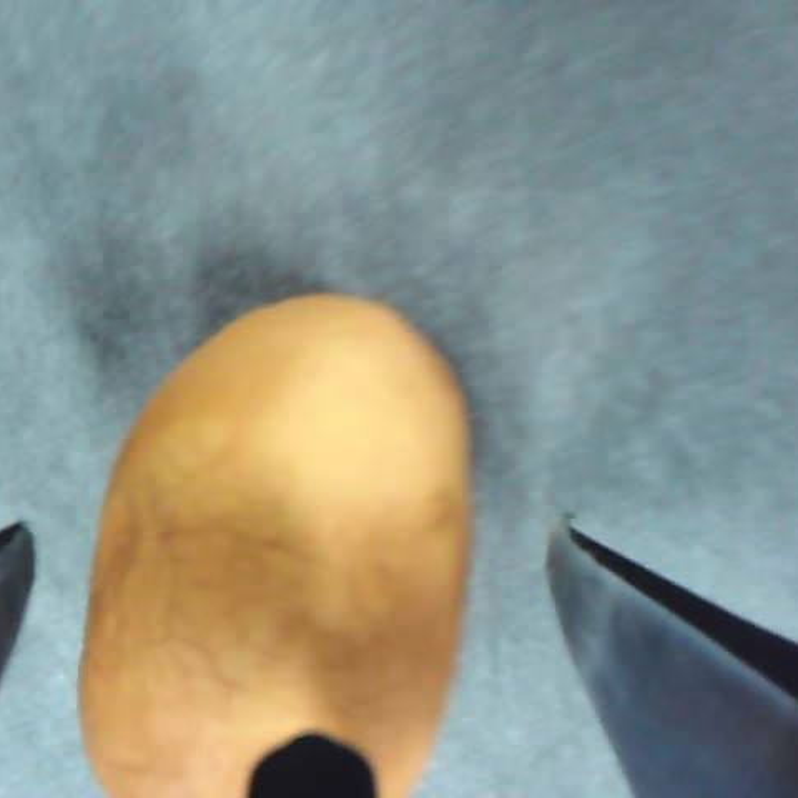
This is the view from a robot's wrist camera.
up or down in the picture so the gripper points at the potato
up
